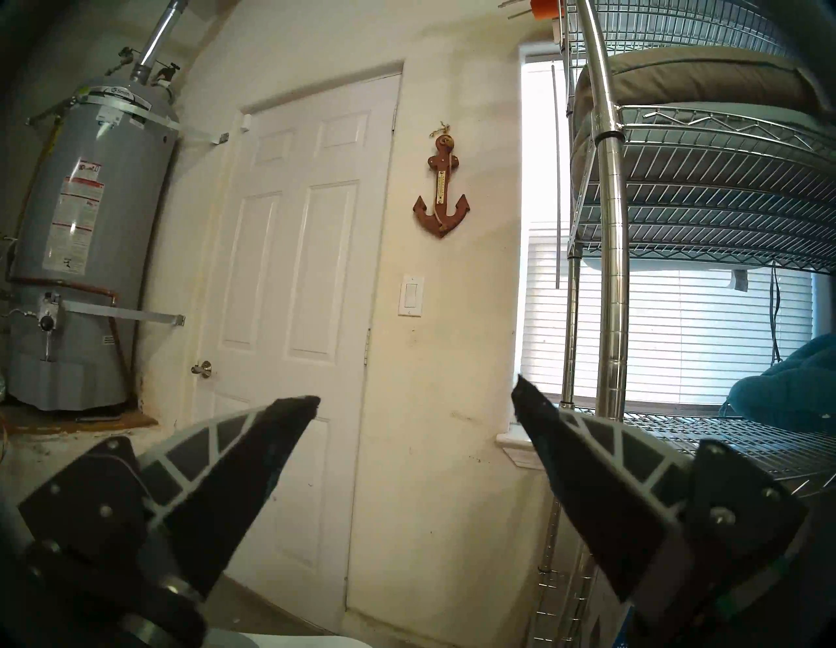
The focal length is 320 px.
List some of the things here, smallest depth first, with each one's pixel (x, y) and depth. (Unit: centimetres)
1. white window blind: [692, 335]; 70.2 cm
2. wooden anchor decoration: [439, 223]; 87.4 cm
3. white light switch: [410, 300]; 89.9 cm
4. white door: [293, 279]; 111.5 cm

